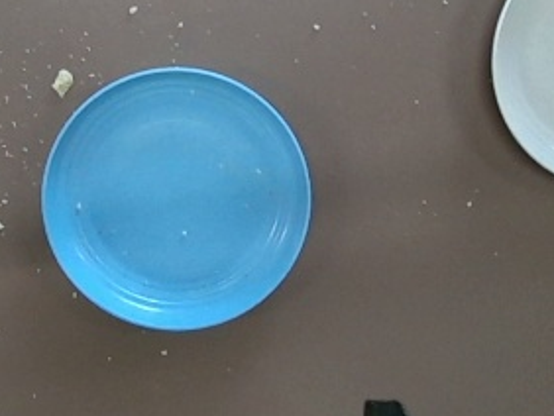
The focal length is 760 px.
Is the blue plate at pixel [175, 179] narrow enough to fit between fingers with a 40 cm opening?
=> yes
Centring the blue plate at pixel [175, 179] horizontally in the frame: does it need to travel right or left?
=> right
